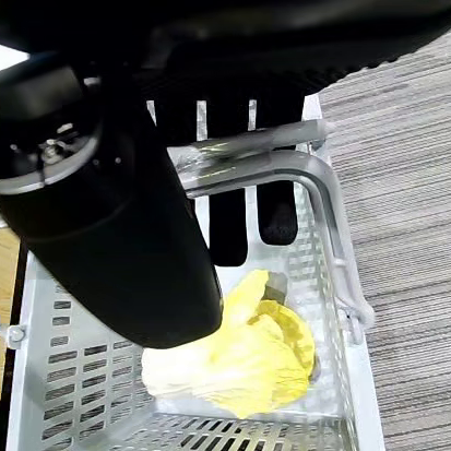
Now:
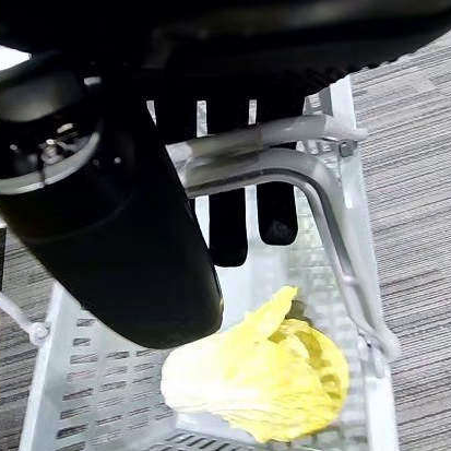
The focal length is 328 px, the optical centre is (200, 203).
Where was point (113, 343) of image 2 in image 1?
hidden
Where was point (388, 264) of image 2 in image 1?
[427, 265]
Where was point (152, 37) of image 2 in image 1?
on the gripper
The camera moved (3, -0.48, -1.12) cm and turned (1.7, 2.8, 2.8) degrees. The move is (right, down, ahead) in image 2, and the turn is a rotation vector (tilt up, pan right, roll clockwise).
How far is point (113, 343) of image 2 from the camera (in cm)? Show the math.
In image 1: hidden, so can't triangulate
Estimated depth ~ 30.9 cm
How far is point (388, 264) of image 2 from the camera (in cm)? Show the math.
In image 1: (427, 265)
Lens distortion: small
Corrected for the turn = (427, 265) rotated by (-1.7, -2.8, -2.8) degrees = (408, 262)
Shift in x = 408 - 388 = 20 px
Pixels from centre = 408 - 200 = 208 px
Depth = (focal length * move right - pixels from centre * move ahead) / shift = (328 * 3 - 208 * (-1.12)) / 20 = (984 - (-232.96)) / 20 = 1216.96 / 20 = 60.8 cm
